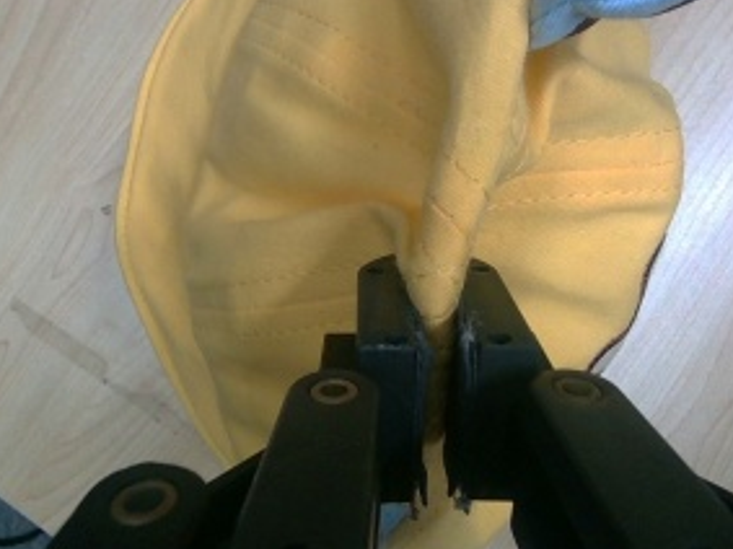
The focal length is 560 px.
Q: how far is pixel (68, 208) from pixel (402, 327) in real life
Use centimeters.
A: around 23.1 centimeters
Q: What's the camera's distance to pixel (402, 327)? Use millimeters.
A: around 86 millimeters
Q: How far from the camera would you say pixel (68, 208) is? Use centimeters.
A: around 26.2 centimeters
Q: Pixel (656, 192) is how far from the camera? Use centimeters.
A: around 14.0 centimeters
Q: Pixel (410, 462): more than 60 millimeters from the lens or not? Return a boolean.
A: true
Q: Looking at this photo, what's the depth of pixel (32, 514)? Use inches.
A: around 10.4 inches
